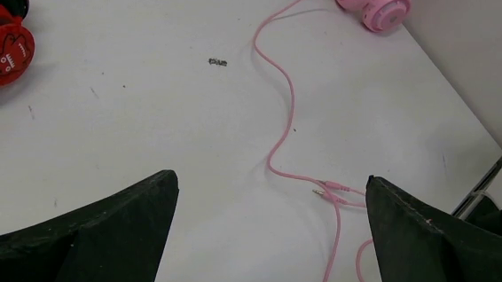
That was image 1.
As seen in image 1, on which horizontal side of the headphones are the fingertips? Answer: Right
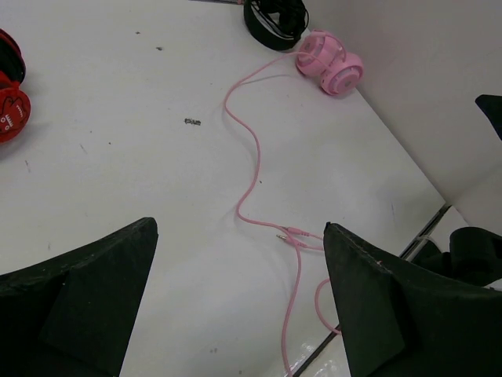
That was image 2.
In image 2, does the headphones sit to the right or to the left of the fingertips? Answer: Left
